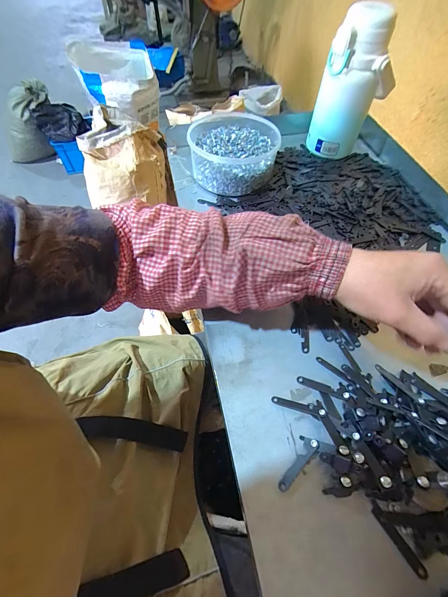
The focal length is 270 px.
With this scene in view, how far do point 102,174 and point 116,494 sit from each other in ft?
3.50

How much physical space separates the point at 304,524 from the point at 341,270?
0.699 feet

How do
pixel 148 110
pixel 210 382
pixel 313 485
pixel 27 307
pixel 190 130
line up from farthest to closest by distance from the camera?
pixel 148 110
pixel 210 382
pixel 190 130
pixel 313 485
pixel 27 307

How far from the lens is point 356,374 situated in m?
0.29

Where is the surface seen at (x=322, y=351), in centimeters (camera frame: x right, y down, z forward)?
(11.1, 5.9, 30.9)

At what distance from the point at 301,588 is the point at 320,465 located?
0.09 meters

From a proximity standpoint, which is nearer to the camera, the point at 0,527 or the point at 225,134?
the point at 0,527

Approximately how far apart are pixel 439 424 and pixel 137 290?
0.32 meters

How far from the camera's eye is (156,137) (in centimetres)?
121.9

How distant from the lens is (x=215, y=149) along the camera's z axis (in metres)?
0.46

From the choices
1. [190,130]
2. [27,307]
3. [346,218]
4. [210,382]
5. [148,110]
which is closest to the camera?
[27,307]

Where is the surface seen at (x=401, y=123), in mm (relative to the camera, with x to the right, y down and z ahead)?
(857, -847, 1325)

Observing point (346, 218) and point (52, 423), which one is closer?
point (52, 423)

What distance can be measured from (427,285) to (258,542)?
247 mm

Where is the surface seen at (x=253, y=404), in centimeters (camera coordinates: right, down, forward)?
(3.0, 10.7, 27.7)

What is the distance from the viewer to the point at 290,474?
0.796 ft

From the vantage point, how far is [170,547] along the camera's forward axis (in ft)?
1.20

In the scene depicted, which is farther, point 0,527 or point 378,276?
point 378,276

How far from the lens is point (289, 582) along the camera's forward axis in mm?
208

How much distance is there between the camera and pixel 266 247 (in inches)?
9.33

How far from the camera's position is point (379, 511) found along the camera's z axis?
9.08 inches

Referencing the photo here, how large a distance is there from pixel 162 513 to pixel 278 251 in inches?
15.37

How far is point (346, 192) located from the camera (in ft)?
1.44
